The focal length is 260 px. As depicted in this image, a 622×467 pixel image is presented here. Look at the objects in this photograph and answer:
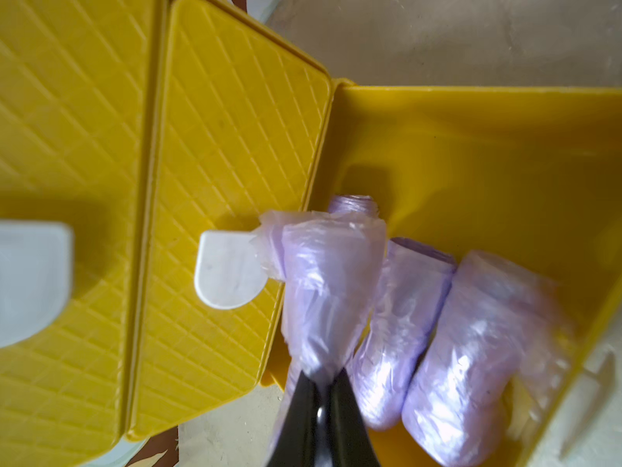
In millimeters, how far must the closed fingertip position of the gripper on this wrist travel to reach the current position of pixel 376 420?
89

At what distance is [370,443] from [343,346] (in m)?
0.027

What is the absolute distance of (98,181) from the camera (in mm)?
89

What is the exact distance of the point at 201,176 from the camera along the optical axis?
0.108 meters

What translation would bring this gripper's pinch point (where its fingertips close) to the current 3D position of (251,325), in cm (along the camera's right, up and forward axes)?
(-3.9, 0.1, 5.9)

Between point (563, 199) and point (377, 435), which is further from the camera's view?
point (377, 435)

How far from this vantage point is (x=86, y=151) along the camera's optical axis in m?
0.084

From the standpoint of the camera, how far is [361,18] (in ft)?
0.714

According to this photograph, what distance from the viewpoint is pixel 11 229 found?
0.243 feet

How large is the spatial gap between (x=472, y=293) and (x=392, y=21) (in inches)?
7.54

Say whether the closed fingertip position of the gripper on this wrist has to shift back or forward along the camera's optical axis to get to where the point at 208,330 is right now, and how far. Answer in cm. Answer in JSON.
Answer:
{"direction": "forward", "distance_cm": 4.2}

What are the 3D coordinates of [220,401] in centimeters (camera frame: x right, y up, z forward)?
(-5.5, -9.5, 16.1)

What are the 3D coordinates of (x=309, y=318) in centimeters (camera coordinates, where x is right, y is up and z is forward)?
(0.0, -2.6, 8.7)

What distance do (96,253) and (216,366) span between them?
0.285 feet

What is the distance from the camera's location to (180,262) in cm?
11.6

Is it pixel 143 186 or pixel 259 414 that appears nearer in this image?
pixel 143 186

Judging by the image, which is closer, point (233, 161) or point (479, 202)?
point (233, 161)

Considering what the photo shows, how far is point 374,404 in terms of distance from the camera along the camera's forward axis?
0.155m

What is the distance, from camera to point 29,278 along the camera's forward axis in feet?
0.262

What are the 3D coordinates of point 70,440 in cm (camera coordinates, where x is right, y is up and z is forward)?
(-10.1, -8.1, 11.4)

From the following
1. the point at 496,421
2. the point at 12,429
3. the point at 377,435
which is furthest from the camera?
the point at 377,435

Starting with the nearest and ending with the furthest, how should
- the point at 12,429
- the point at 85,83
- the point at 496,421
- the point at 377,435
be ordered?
the point at 85,83
the point at 12,429
the point at 496,421
the point at 377,435

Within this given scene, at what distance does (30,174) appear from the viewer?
79 mm

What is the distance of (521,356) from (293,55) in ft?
0.496

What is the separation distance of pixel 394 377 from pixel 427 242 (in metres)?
0.078

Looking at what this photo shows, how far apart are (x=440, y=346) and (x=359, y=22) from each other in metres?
0.237

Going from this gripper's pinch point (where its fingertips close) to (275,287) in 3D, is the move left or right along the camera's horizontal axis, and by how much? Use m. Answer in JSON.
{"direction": "left", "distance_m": 0.024}
